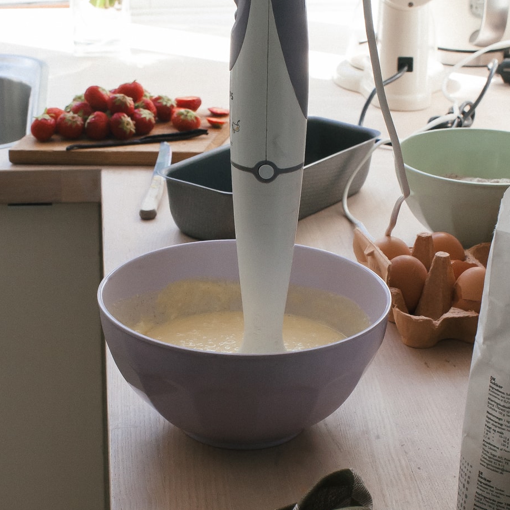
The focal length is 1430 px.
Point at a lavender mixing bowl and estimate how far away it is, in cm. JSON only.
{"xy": [241, 377], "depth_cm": 105.4}
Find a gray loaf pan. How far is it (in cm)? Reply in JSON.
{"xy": [318, 188], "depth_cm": 154.9}
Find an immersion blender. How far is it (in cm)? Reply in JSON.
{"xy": [270, 112], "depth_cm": 104.7}
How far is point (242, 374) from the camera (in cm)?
105.3
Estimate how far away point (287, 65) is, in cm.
104.2
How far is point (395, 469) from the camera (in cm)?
111.2
